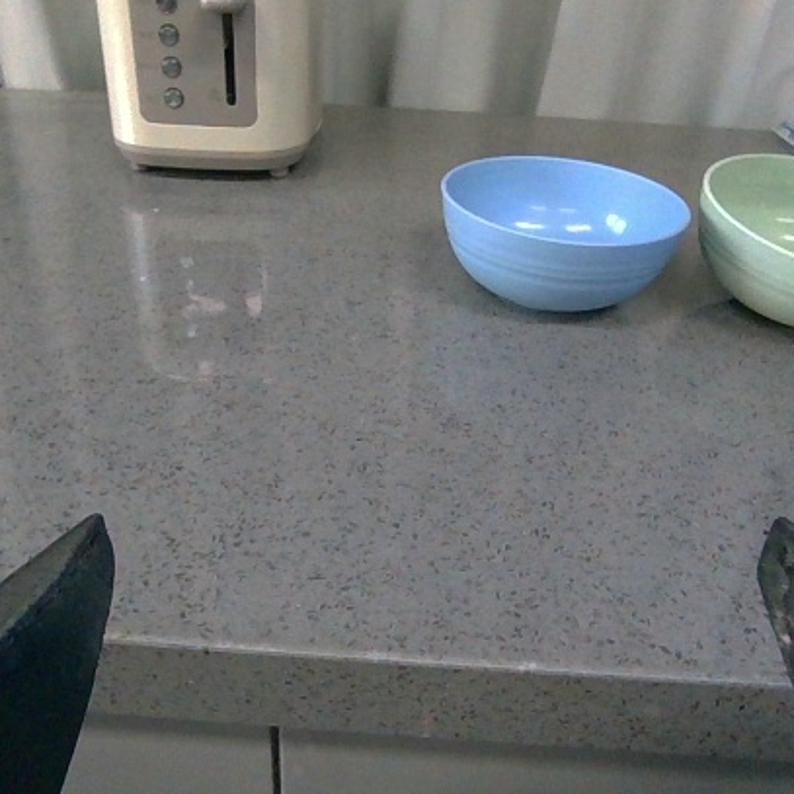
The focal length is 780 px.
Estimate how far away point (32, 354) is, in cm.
37.1
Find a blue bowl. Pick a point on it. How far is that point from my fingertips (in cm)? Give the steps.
Where the fingertips would meet: at (425, 546), depth: about 10.2 cm
Blue bowl: at (558, 213), depth: about 47.6 cm
Ahead = object depth - fingertip depth = 47.6 - 10.2 = 37.4 cm
Right of the fingertips: about 11.5 cm
Down from the fingertips: about -12.5 cm
Straight-line distance = sqrt(ahead^2 + right^2 + down^2) = sqrt(37.4^2 + 11.5^2 + (-12.5)^2) = 41.1 cm
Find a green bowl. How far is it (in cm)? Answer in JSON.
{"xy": [767, 209], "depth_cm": 47.1}
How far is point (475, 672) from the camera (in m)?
0.235
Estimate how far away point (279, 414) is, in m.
0.336
